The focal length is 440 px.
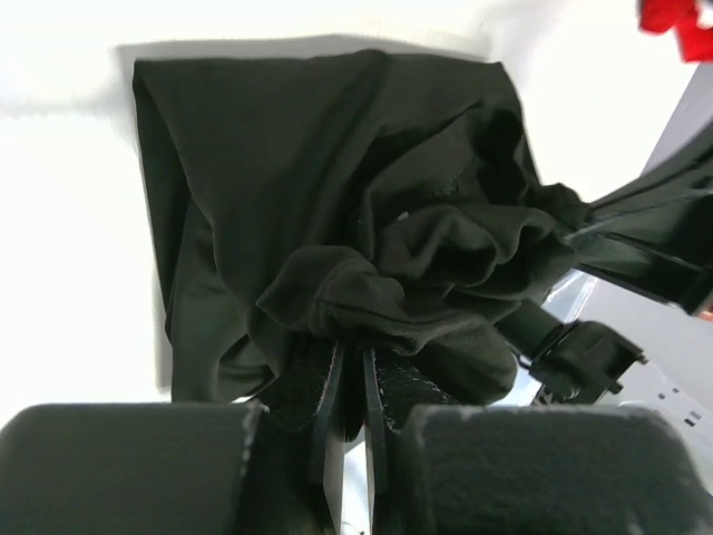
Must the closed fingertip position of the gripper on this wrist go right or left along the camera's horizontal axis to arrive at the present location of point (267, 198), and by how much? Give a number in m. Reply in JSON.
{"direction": "left", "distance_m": 0.034}

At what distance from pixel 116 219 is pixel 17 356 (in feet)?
0.256

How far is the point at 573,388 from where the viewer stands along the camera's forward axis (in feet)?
1.574

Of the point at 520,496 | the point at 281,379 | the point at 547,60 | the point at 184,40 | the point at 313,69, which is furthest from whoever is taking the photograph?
the point at 547,60

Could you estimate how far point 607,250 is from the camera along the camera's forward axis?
9.32 inches

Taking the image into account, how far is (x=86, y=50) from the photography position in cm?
14.7

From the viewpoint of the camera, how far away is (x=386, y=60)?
0.208 m

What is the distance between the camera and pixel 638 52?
1.285ft

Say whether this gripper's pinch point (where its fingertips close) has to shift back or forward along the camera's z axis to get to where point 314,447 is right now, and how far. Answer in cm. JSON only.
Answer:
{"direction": "back", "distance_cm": 8.7}

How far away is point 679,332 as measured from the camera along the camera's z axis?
68.4 centimetres

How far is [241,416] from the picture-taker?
0.036 meters

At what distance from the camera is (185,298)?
0.213 meters

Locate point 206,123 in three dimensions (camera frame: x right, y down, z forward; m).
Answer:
(-0.058, -0.064, 0.172)

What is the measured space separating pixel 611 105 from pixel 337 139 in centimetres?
36.1

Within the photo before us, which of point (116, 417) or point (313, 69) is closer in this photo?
point (116, 417)

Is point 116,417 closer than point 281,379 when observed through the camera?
Yes

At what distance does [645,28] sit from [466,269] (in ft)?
1.140

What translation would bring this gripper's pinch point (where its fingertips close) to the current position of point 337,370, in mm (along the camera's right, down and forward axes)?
(-2, 2, -56)

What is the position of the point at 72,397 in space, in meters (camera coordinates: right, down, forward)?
(-0.145, 0.059, 0.227)

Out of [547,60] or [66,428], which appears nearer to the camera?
[66,428]

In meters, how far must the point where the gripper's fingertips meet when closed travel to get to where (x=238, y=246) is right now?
0.064

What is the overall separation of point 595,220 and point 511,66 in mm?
131

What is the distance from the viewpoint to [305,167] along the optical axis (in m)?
0.188

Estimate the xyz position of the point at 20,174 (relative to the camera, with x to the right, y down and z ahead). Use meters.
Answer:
(-0.120, -0.039, 0.156)

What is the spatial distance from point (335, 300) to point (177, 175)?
115 millimetres

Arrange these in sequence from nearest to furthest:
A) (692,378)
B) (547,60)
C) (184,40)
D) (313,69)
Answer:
(184,40), (313,69), (547,60), (692,378)

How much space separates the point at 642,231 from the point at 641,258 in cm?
1.5
